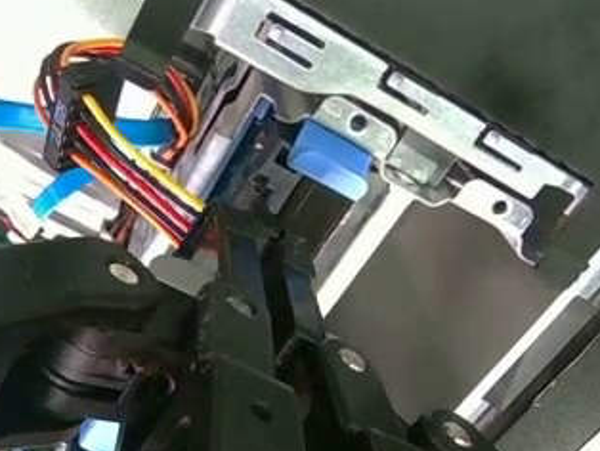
<question>Measure the surface at [207, 224] to the surface at [388, 121], straight line. [millimetres] Digits only.</question>
<answer>42</answer>
<question>Measure the surface at [551, 364] to the surface at [71, 331], straight line. [millimetres] Digits only.</question>
<answer>111</answer>
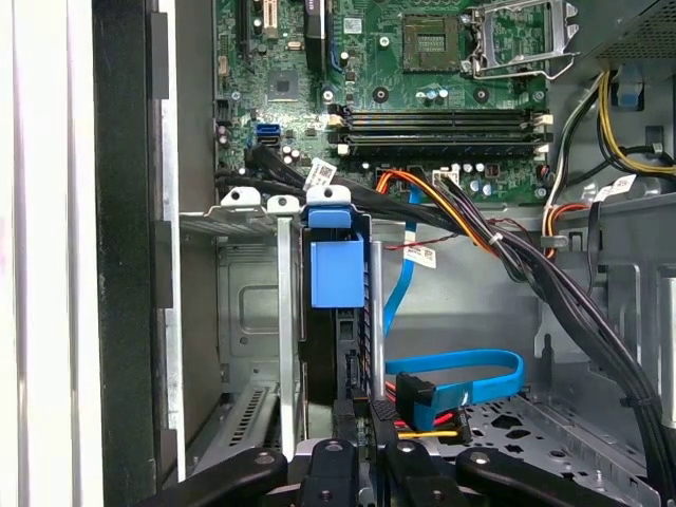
<question>Measure the surface at [481, 370] to the surface at [148, 271], straight line. [millimetres] Digits only.</question>
<answer>271</answer>
<question>Measure the surface at [229, 391] to the surface at [491, 337], straight line. [millimetres] Digits only.</question>
<answer>207</answer>
